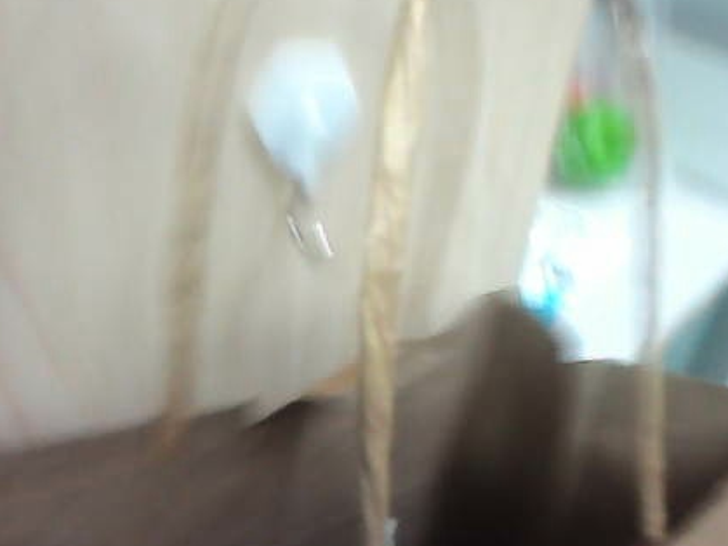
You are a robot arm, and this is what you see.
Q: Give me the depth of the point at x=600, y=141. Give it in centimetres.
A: Roughly 69.5 centimetres.
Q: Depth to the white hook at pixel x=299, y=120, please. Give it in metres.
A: Approximately 0.201 metres.
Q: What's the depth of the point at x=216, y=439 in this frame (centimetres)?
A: 22.0 centimetres, roughly.
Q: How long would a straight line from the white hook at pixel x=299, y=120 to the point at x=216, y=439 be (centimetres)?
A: About 8.8 centimetres.
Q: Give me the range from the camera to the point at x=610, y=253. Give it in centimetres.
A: Depth: 65.1 centimetres.
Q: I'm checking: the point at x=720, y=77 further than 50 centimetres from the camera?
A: Yes.
